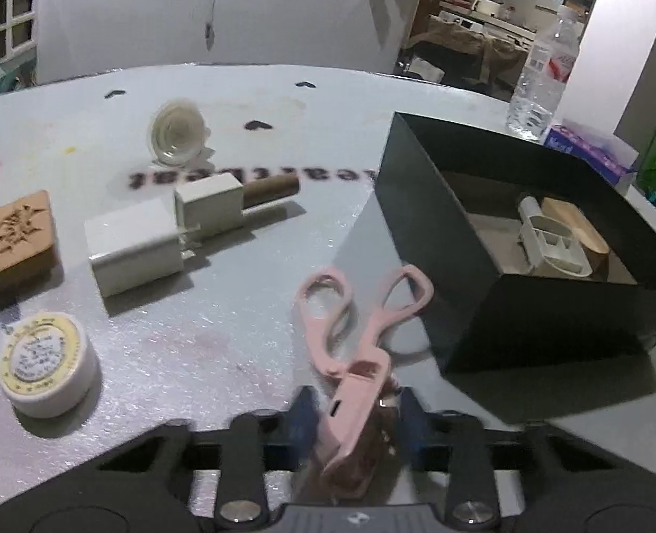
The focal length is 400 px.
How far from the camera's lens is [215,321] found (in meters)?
0.19

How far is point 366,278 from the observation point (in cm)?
23.4

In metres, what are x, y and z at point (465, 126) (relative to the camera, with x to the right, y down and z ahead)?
(0.104, -0.110, 0.281)

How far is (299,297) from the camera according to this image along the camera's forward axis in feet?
0.69

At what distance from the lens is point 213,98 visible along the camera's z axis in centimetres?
42.5

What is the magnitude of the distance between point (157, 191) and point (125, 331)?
128 mm

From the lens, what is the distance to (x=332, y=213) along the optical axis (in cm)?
28.0

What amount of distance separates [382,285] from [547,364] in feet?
0.36

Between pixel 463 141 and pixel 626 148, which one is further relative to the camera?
pixel 626 148

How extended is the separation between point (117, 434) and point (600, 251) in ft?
1.13

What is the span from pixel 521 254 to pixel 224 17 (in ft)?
3.50

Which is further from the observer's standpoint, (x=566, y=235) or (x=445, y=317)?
(x=566, y=235)

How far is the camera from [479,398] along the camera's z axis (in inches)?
7.09

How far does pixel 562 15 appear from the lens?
41.2 centimetres

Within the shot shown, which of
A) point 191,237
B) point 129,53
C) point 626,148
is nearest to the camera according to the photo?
point 191,237

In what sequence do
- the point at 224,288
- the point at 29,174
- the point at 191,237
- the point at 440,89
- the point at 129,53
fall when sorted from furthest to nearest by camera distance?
the point at 129,53, the point at 440,89, the point at 29,174, the point at 191,237, the point at 224,288

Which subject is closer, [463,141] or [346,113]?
[463,141]

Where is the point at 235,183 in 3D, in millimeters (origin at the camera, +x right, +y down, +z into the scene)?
(-56, -51, 233)

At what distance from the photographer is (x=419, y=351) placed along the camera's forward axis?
0.20 metres

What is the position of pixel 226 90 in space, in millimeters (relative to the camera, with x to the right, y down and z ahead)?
(-129, -223, 453)

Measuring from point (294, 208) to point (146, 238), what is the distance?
0.374ft

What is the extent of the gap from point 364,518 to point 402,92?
0.59m

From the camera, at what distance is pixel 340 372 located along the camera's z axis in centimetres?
16.0
